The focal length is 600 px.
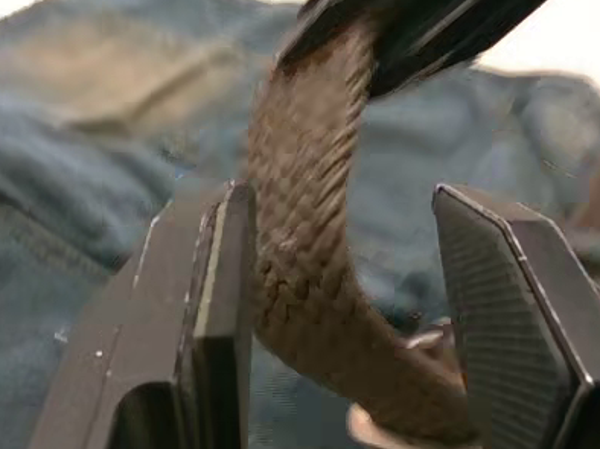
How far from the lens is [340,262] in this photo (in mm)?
112

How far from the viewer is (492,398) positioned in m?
0.08

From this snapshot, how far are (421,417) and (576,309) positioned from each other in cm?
7.0

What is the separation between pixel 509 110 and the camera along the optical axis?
0.35 metres

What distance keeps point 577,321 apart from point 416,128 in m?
0.29

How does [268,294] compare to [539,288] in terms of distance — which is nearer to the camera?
[539,288]

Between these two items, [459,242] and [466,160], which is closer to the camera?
[459,242]

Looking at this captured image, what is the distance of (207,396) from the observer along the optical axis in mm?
64

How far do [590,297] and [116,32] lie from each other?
432mm

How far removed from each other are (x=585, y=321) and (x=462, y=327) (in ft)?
0.09

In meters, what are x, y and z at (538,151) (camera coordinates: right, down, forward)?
(0.124, -0.039, 0.315)

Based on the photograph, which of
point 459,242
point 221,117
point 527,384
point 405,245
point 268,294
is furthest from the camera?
point 221,117

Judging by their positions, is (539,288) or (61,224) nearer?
(539,288)

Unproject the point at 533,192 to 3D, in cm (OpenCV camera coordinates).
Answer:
(11.2, -1.6, 29.0)

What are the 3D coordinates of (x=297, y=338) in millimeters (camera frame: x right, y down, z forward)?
(-1, 22, 121)

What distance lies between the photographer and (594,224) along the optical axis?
9.07 inches

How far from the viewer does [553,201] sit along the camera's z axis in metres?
0.28

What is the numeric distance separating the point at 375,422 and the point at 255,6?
1.260 ft

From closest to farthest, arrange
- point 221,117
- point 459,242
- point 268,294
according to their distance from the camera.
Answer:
point 459,242 → point 268,294 → point 221,117

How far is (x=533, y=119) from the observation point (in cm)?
33.5

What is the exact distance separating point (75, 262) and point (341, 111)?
0.19m

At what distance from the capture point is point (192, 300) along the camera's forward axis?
0.07 metres

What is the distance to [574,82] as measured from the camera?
1.093ft
